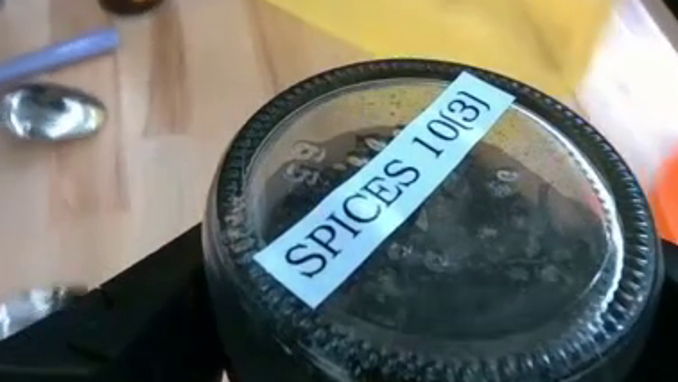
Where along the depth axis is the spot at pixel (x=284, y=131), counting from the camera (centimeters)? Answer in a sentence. From the viewpoint of this photo, the spot at pixel (x=284, y=131) is 8.3 cm away.
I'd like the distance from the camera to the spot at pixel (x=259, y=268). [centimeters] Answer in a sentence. From the viewpoint of this photo, the spot at pixel (x=259, y=268) is 6.8 cm away.
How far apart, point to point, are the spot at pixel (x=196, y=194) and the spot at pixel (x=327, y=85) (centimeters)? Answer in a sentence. The spot at pixel (x=196, y=194) and the spot at pixel (x=327, y=85) are 27.2 cm apart.
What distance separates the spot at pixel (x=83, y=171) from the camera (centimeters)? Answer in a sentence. Seen from the camera, the spot at pixel (x=83, y=171) lies at a depth of 34.6 cm.
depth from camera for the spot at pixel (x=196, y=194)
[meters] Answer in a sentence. Looking through the camera, the spot at pixel (x=196, y=194) is about 0.348 m away.
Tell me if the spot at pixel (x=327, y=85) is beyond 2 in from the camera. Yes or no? Yes
